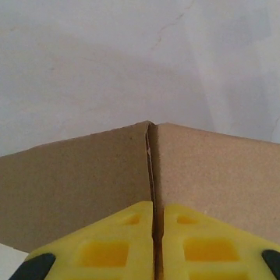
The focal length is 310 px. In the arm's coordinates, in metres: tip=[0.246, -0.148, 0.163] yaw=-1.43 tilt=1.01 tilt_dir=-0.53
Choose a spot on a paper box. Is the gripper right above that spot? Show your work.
Paper box: pixel (239, 183)
Where the gripper would land: (77, 213)
Offset right in the picture ≈ 0.046 m
Offset up in the picture ≈ 0.012 m
Picture right, in the arm's axes = (cos(yaw), sin(yaw)) = (cos(-1.43), sin(-1.43)) = (0.140, -0.990)
Picture up, in the arm's axes = (-sin(yaw), cos(yaw)) = (0.990, 0.140)
Move = offset right * picture right + offset up * picture up = 0.046 * (0.140, -0.990) + 0.012 * (0.990, 0.140) = (0.018, -0.044) m
Target = tip + move = (0.246, -0.148) + (0.018, -0.044) = (0.264, -0.192) m
Distance to move = sqrt(0.018^2 + (-0.044)^2) = 0.048 m
Lined up (within 0.02 m)? 0.048 >= 0.02, so no
